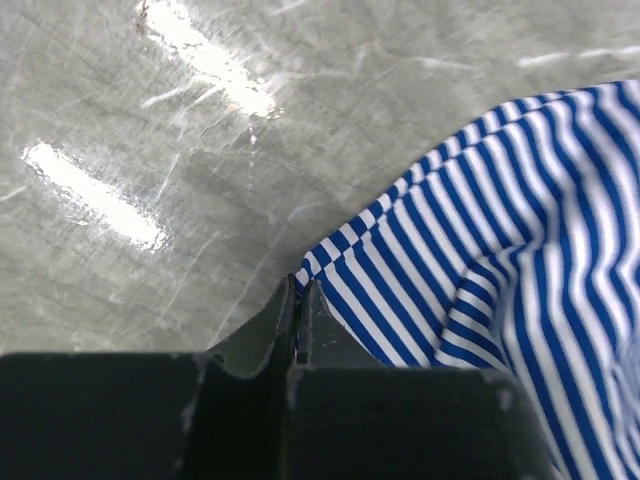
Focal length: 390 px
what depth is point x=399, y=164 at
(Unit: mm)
161 millimeters

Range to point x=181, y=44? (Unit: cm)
13.4 centimeters

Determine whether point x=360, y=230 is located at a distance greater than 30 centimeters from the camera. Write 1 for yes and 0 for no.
0

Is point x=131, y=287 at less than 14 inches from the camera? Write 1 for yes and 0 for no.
1

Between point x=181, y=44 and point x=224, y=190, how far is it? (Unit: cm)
5.2 centimeters

